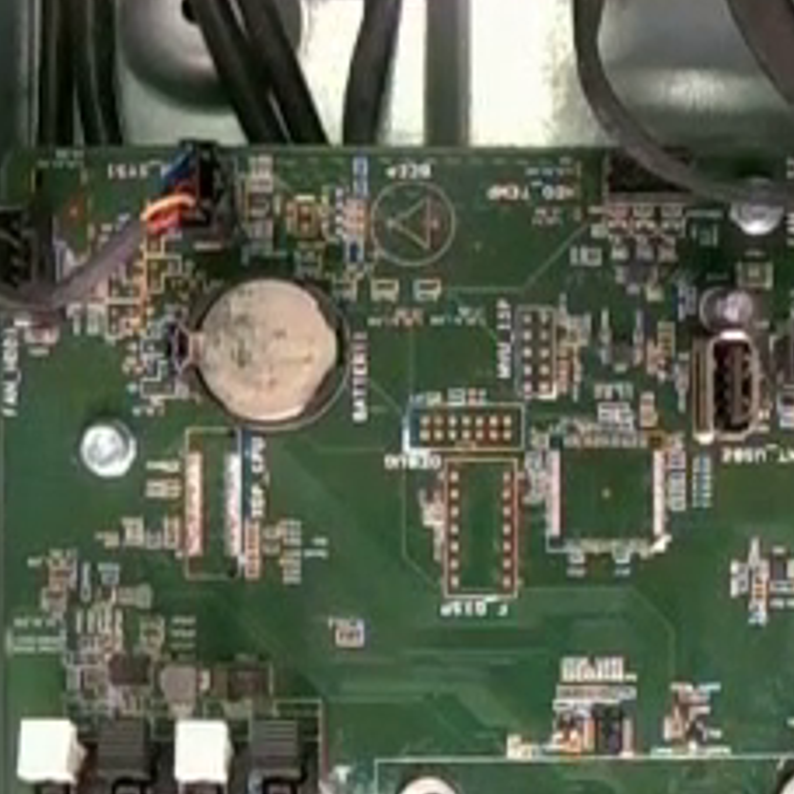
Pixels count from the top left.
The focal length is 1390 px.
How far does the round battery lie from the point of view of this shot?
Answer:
19.6 centimeters
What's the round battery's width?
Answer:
1.9 centimeters
